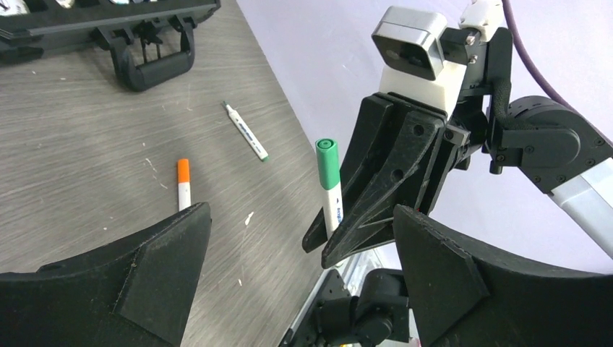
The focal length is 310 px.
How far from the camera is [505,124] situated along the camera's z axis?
255 mm

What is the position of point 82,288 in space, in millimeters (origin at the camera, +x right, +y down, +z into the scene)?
(-47, 24, 65)

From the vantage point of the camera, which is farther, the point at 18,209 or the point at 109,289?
the point at 18,209

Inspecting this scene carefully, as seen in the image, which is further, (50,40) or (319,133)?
(319,133)

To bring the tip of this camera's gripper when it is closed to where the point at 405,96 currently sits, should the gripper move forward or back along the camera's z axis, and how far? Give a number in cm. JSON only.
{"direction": "forward", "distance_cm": 8.0}

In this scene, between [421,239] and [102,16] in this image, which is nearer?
[421,239]

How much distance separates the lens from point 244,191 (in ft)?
1.46

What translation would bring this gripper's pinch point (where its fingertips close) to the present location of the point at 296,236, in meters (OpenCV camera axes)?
(-0.014, 0.080, 0.358)

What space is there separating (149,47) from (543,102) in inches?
16.98

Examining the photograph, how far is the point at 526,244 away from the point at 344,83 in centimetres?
48.7

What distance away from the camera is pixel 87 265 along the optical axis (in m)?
0.07

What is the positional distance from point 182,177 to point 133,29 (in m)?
0.17

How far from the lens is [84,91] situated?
1.000ft

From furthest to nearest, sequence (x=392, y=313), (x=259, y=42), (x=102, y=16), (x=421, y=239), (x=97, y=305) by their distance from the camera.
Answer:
(x=259, y=42) → (x=392, y=313) → (x=102, y=16) → (x=421, y=239) → (x=97, y=305)

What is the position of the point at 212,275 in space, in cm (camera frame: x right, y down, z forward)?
(-10.5, 11.3, 35.1)

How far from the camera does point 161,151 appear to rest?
35.4 cm

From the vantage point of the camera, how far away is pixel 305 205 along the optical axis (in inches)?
22.27

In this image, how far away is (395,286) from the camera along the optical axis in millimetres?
403

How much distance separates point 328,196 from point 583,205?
234 millimetres

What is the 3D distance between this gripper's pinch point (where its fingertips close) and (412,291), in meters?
0.06

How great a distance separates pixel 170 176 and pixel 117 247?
27.9cm

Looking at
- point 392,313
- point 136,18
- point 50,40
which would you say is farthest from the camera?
point 392,313

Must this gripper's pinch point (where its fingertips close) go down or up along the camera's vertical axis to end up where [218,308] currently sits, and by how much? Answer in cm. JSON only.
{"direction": "down", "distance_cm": 12.8}

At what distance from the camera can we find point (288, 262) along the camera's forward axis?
46.9cm

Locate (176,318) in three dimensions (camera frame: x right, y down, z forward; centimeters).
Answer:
(-4.6, 5.1, 11.1)

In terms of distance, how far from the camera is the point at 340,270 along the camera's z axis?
0.58 m

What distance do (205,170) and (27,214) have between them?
187 mm
